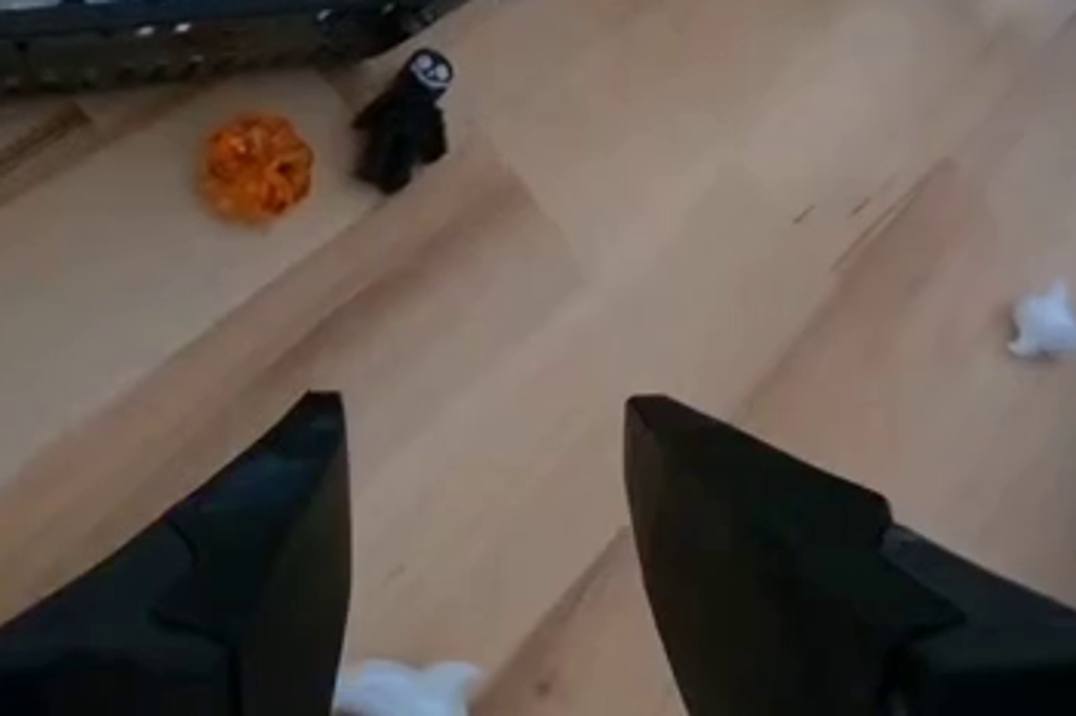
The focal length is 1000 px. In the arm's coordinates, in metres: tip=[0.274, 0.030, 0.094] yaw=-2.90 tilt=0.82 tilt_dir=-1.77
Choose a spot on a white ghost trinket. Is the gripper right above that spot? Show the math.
White ghost trinket: pixel (407, 708)
Where the gripper would land: (258, 544)
Error right in the image ~ 0.028 m
Error up in the image ~ -0.030 m
Image right, in the arm's axes = (cos(yaw), sin(yaw)) = (cos(-2.90), sin(-2.90)) = (-0.971, -0.239)
Image up, in the arm's axes = (-sin(yaw), cos(yaw)) = (0.239, -0.971)
Move = error right * image right + error up * image up = 0.028 * (-0.971, -0.239) + (-0.030) * (0.239, -0.971) = (-0.034, 0.022) m
Target = tip + move = (0.274, 0.030) + (-0.034, 0.022) = (0.240, 0.052) m
Length of the move = sqrt((-0.034)**2 + 0.022**2) = 0.040 m
Lined up (within 0.02 m)? 0.040 >= 0.02, so no
